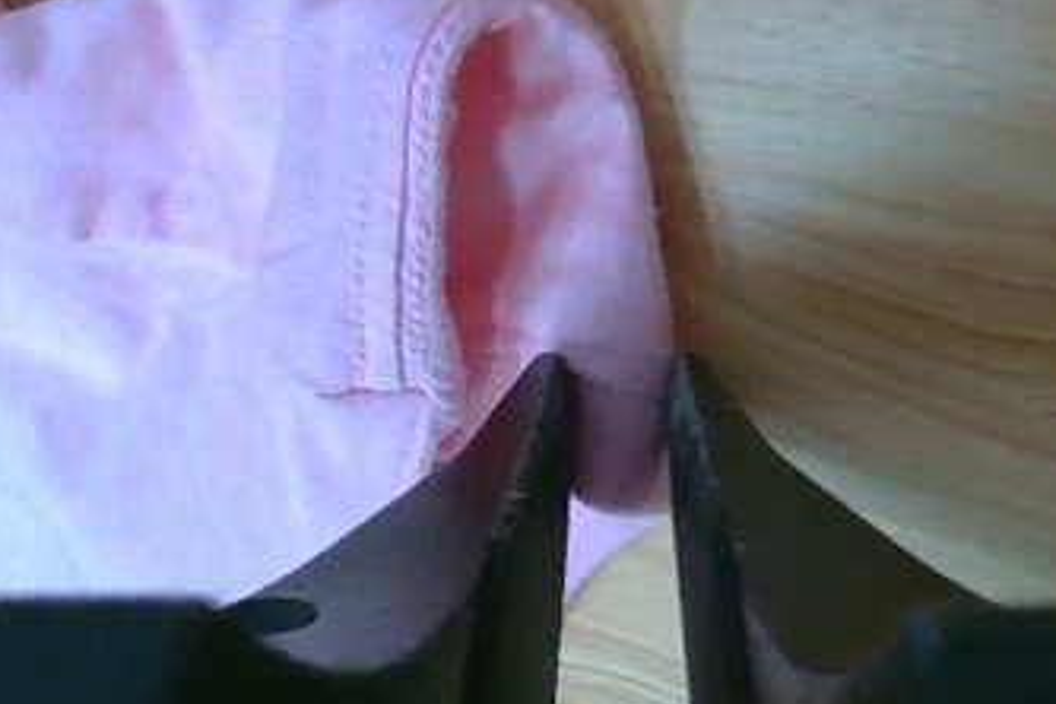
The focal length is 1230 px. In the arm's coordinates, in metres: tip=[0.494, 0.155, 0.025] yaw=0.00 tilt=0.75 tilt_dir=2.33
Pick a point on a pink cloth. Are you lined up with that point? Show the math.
Pink cloth: at (106, 191)
Going straight down, the gripper lands at: (620, 384)
Offset right in the image ≈ -0.089 m
Offset up in the image ≈ 0.011 m
Image right, in the arm's axes = (cos(yaw), sin(yaw)) = (cos(0.00), sin(0.00)) = (1.000, 0.000)
Image up, in the arm's axes = (-sin(yaw), cos(yaw)) = (0.000, 1.000)
Move = offset right · image right + offset up · image up = -0.089 · (1.000, 0.000) + 0.011 · (0.000, 1.000) = (-0.089, 0.011) m
Target = tip + move = (0.494, 0.155) + (-0.089, 0.011) = (0.405, 0.166) m
Length of the move = √((-0.089)² + 0.011²) = 0.090 m
Lined up (within 0.02 m)? 0.090 ≥ 0.02, so no
